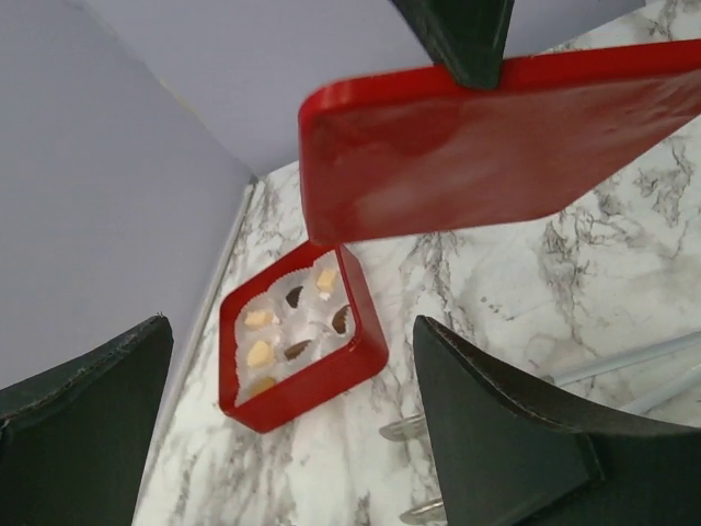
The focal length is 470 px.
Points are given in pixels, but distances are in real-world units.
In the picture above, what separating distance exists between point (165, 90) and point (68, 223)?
0.323 m

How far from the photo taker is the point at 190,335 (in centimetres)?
72.0

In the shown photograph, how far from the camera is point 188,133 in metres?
0.830

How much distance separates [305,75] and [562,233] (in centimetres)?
48.8

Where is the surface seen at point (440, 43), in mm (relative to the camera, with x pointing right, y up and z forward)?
(32, 78, 173)

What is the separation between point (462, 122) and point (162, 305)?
2.027ft

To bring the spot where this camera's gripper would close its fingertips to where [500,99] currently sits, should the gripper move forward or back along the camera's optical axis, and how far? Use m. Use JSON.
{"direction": "forward", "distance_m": 0.037}

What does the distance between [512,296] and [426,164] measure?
10.56 inches

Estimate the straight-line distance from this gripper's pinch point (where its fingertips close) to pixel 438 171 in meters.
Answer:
0.123

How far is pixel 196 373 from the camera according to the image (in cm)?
65.5

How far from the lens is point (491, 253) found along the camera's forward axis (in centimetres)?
49.7

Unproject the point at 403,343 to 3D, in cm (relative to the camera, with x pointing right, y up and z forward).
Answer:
(5.3, -8.3, 49.2)

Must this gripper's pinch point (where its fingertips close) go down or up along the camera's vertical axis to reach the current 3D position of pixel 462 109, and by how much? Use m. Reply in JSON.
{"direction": "up", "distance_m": 0.080}

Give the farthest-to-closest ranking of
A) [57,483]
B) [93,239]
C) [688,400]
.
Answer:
[93,239], [688,400], [57,483]

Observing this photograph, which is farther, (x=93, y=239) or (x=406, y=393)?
(x=93, y=239)

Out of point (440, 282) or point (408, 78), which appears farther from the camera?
point (440, 282)

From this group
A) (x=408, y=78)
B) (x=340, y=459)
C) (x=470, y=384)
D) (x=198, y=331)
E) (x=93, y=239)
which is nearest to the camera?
(x=470, y=384)

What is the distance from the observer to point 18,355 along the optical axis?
0.518m

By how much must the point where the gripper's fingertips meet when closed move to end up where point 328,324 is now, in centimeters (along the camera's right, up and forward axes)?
(-0.8, -5.1, 39.9)

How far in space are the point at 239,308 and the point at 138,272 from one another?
17.7 cm

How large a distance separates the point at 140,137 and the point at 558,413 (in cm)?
78.8

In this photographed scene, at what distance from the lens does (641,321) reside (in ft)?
1.248

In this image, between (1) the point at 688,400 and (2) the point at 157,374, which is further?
(1) the point at 688,400

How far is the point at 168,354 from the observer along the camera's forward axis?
14.2 cm

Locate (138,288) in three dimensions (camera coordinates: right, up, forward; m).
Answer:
(-0.312, -0.038, 0.673)

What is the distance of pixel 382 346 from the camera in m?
0.486

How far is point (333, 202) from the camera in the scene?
24.4cm
